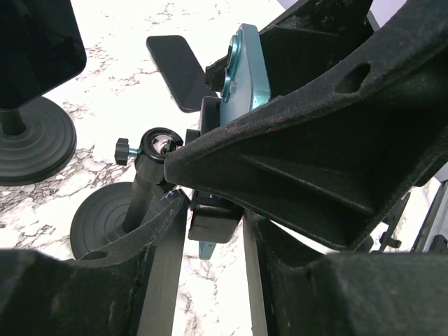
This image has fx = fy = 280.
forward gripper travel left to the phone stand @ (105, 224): 5.7 centimetres
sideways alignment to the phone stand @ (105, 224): left by 11.8 centimetres
